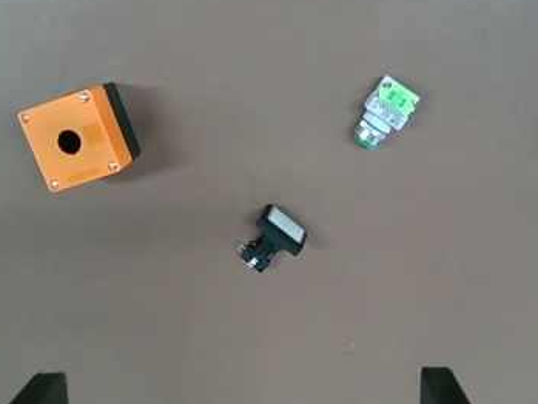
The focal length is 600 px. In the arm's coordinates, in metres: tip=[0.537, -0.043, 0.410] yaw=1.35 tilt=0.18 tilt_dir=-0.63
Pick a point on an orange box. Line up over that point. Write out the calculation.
Orange box: pixel (80, 134)
Where the gripper would land: (305, 113)
Error right in the picture: about -0.192 m
Error up in the picture: about -0.006 m
Picture right, in the arm's axes = (cos(yaw), sin(yaw)) = (cos(1.35), sin(1.35)) = (0.219, 0.976)
Picture up, in the arm's axes = (-sin(yaw), cos(yaw)) = (-0.976, 0.219)
Move = error right * picture right + error up * picture up = -0.192 * (0.219, 0.976) + (-0.006) * (-0.976, 0.219) = (-0.036, -0.189) m
Target = tip + move = (0.537, -0.043) + (-0.036, -0.189) = (0.501, -0.232) m
Length of the move = sqrt((-0.036)^2 + (-0.189)^2) = 0.192 m
Lined up before moving (within 0.02 m)? 0.192 >= 0.02, so no
